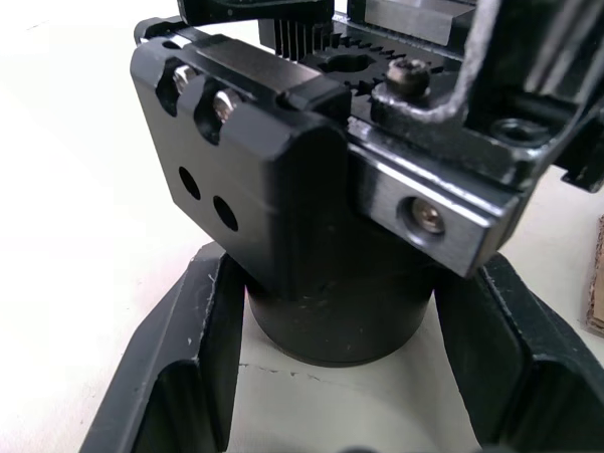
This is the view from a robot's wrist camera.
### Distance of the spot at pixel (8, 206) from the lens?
12.7 cm or so.

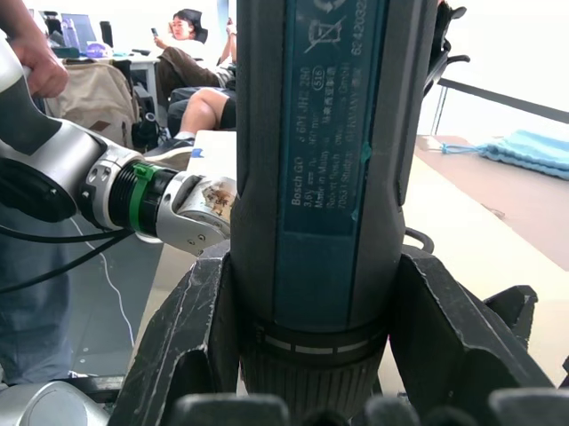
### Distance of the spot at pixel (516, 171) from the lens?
62.3 cm or so.

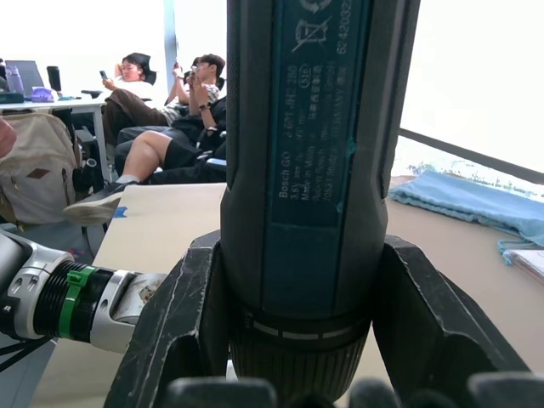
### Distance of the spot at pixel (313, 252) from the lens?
6.5 cm or so.

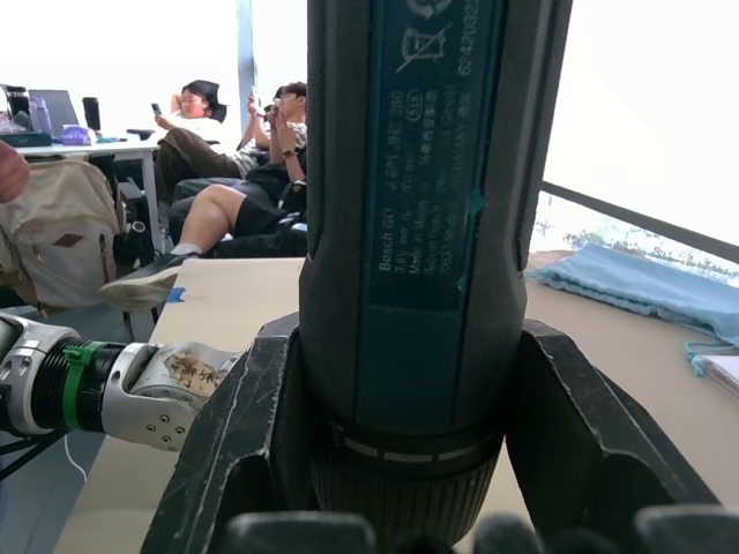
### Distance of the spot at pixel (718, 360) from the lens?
49.7 cm or so.

